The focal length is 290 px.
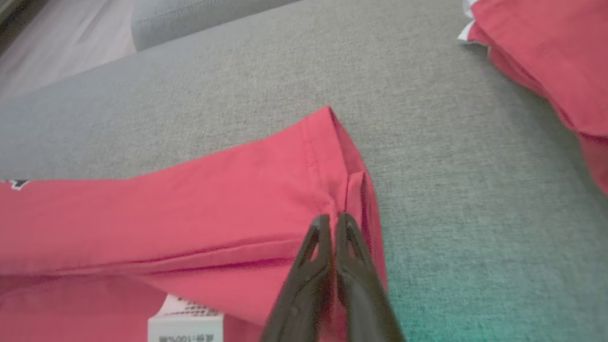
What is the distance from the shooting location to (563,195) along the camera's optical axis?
0.349 ft

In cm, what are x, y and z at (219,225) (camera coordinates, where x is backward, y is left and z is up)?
(-12.7, 3.7, -2.4)

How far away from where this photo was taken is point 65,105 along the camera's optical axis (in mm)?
286

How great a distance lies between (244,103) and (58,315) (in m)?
0.153

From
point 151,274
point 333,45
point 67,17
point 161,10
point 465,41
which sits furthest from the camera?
point 67,17

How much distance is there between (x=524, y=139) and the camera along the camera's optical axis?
0.408 ft

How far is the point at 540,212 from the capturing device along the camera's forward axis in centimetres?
10.6

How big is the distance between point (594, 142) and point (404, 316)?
0.089 meters

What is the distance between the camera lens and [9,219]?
6.78 inches

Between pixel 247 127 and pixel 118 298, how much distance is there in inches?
4.36

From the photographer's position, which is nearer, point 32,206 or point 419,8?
point 32,206

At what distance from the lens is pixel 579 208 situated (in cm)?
10.2

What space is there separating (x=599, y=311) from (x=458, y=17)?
18.3 cm

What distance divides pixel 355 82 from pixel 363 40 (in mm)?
44

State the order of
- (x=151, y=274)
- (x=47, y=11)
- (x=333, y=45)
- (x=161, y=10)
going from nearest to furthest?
(x=151, y=274) → (x=333, y=45) → (x=161, y=10) → (x=47, y=11)

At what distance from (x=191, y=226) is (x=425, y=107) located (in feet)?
0.427

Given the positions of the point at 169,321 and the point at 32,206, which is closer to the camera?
the point at 169,321

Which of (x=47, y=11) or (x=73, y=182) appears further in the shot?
(x=47, y=11)

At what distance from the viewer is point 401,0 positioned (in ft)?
0.739

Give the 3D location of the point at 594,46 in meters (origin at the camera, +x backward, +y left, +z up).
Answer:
(-0.101, -0.111, 0.048)

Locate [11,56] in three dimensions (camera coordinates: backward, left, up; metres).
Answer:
(-1.808, 1.715, 0.673)

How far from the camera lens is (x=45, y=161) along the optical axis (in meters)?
0.233

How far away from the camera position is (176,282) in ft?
0.392
